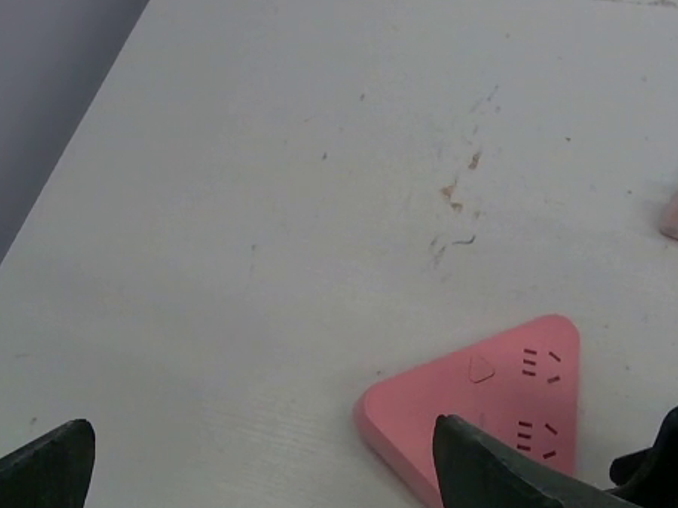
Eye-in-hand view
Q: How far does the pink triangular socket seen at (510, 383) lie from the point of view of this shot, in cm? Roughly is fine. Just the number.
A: 31
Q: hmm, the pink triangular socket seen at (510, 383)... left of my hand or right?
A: right
